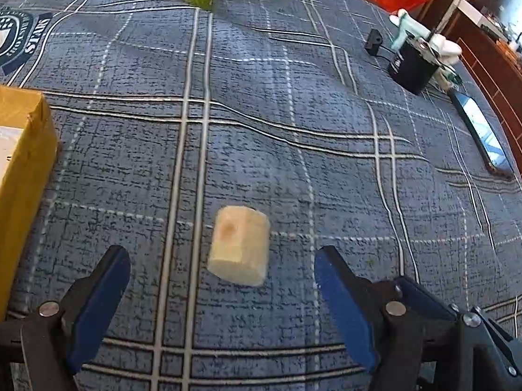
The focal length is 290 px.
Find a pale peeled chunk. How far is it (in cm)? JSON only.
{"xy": [238, 256], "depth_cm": 12.3}
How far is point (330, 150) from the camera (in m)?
0.209
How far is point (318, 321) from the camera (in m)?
0.139
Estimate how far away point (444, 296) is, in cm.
15.8
